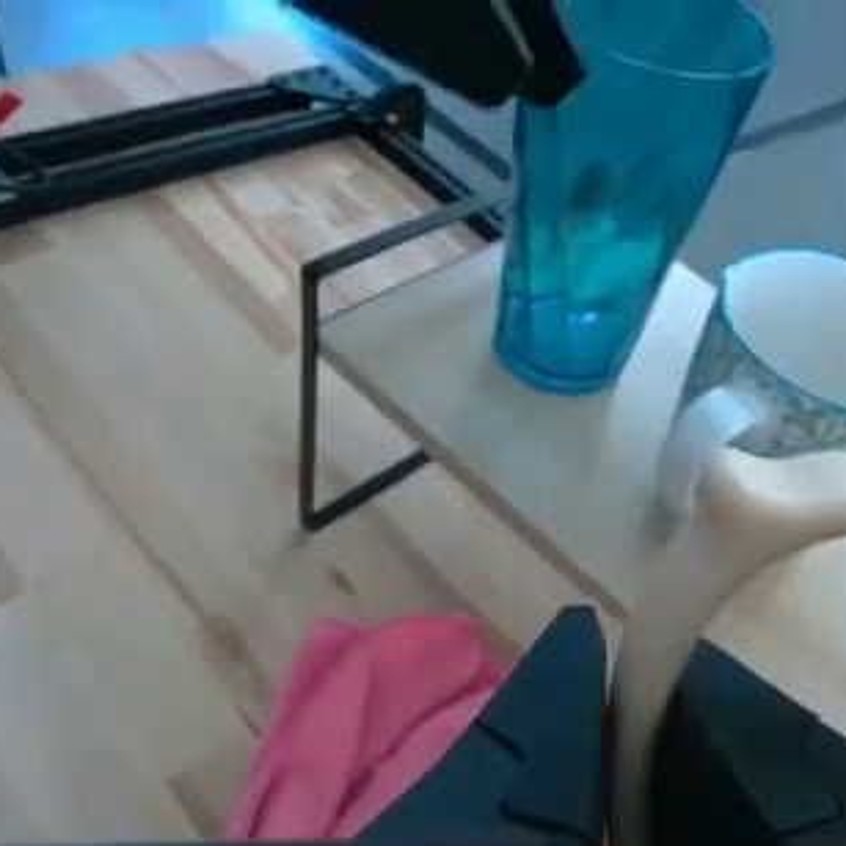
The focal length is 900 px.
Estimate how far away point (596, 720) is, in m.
0.076
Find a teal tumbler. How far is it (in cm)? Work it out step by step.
Position in the image: (621, 152)
Opposite edges: (515, 136), (694, 223)
Span in the image = √((694 - 515)² + (223 - 136)²) = 199 px
Real span ≈ 7.3 cm
Distance from the camera = focal length × real span / span in the image = 900 × 7.3 / 199 = 33.0 cm
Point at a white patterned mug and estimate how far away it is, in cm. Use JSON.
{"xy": [822, 359], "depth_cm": 30.1}
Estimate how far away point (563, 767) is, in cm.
6.8
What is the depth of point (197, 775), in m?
0.412
